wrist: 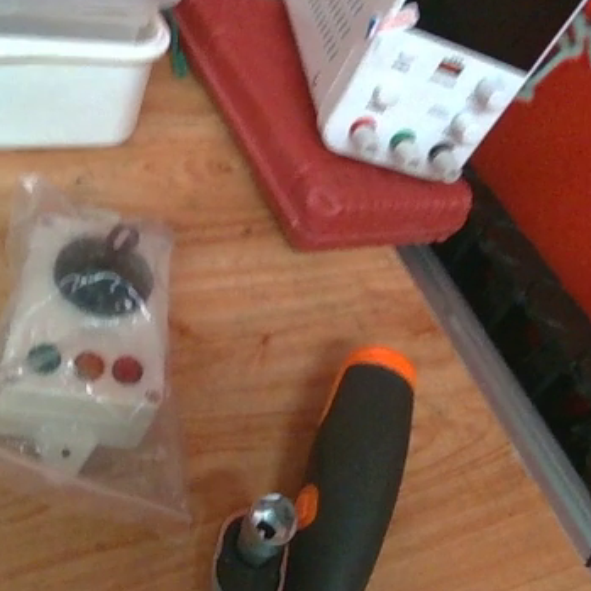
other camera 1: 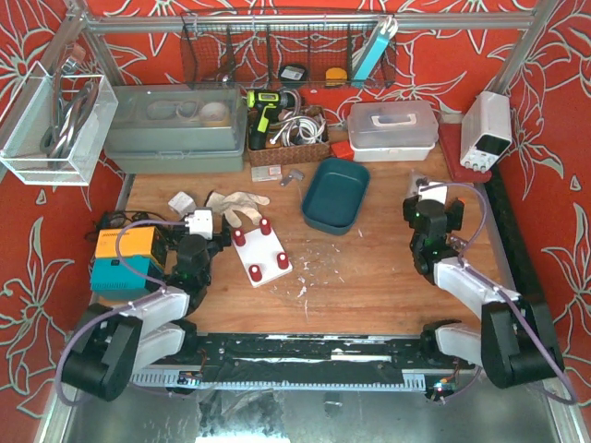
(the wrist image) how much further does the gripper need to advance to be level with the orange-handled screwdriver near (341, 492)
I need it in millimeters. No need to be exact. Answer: Around 94 mm forward.
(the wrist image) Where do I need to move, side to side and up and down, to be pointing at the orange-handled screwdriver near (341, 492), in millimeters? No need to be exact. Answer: Move 21 mm right and 124 mm down.
